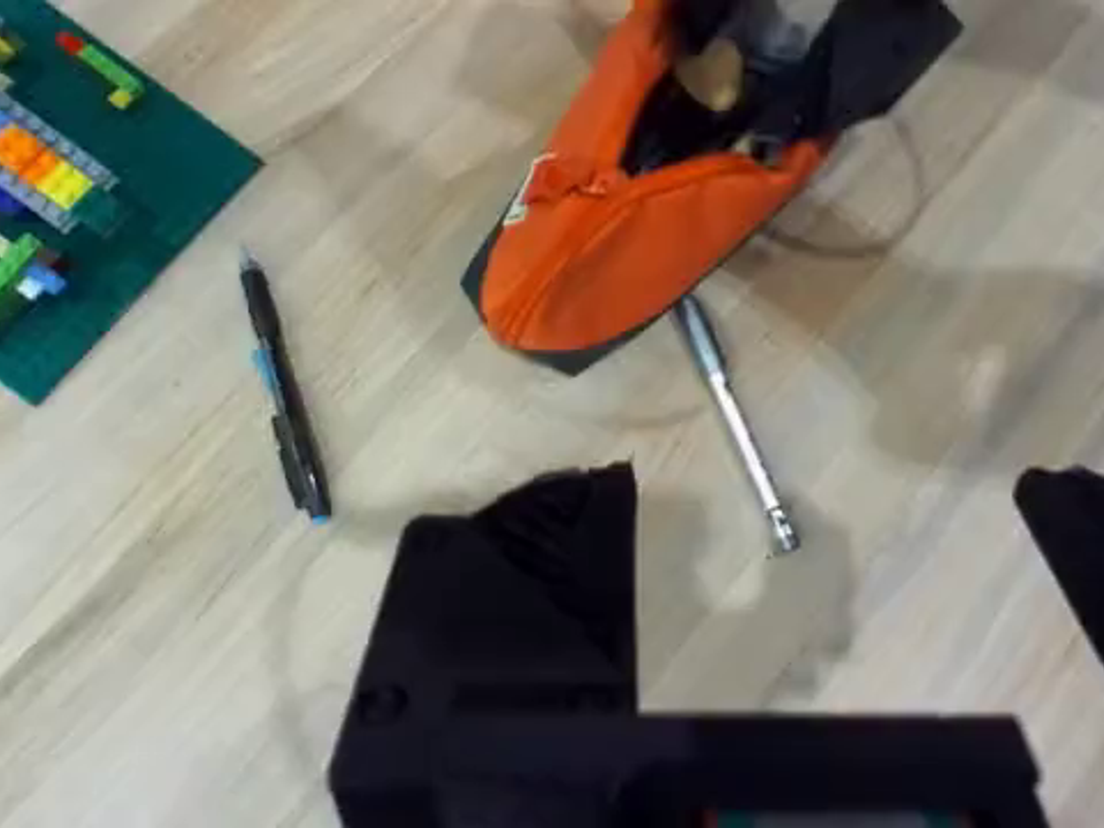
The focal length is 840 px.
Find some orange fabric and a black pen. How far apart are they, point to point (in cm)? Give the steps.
Orange fabric: pixel (610, 242), depth ≈ 36.1 cm
Black pen: pixel (304, 472), depth ≈ 39.5 cm
Difference in the image plane ≈ 17.7 cm
Depth difference = 39.5 - 36.1 = 3.4 cm
Distance = sqrt(difference in the image plane^2 + depth difference^2) = sqrt(17.7^2 + 3.4^2) = 18.0 cm
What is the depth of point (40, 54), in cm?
42.1
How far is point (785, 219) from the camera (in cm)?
46.0
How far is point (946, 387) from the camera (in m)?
0.45
